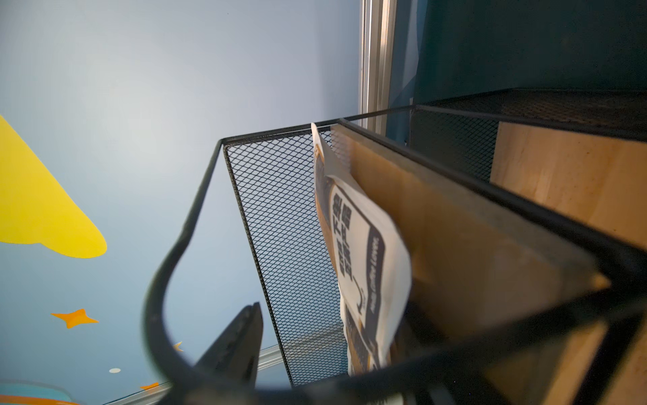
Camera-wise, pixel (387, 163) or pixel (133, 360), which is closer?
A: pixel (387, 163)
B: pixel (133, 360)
A

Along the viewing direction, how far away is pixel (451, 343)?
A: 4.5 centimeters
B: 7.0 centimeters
B

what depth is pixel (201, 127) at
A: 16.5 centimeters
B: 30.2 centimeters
B

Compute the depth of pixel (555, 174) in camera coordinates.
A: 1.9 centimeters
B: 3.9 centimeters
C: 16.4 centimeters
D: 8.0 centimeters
C

